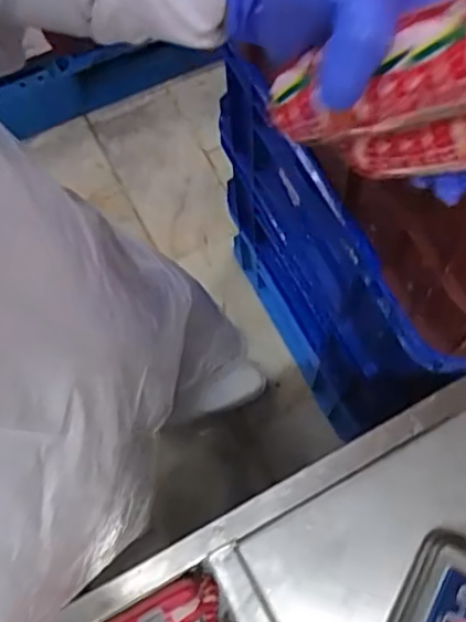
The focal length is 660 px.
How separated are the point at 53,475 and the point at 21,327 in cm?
7.6

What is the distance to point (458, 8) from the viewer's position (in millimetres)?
227

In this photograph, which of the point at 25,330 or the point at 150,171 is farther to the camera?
the point at 150,171

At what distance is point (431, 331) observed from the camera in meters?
0.59

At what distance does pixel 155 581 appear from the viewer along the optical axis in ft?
1.87

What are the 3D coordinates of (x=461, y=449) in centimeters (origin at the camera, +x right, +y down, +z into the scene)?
(21.1, 12.7, 59.5)

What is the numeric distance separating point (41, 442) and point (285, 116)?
180 mm

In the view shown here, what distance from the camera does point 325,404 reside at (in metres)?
1.27

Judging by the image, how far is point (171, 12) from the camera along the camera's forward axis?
0.32 metres

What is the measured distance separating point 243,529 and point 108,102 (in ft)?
3.88

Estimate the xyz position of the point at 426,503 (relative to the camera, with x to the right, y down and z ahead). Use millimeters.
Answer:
(175, 172, 581)

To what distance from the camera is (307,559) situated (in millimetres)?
566

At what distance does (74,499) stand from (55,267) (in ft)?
0.40

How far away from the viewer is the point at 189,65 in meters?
1.46

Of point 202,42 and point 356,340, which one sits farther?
point 356,340

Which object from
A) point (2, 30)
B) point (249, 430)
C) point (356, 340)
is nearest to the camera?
point (2, 30)

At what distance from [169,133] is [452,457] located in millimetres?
1088

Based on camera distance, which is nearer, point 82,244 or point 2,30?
point 82,244

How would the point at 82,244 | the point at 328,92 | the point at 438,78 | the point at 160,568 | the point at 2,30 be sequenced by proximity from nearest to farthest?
the point at 438,78 < the point at 328,92 < the point at 82,244 < the point at 2,30 < the point at 160,568

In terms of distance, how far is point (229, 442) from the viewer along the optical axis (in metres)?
1.33

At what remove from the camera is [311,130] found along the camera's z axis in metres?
0.29

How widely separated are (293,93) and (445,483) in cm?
42.5

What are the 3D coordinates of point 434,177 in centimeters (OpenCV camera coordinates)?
(9.9, -6.5, 31.2)
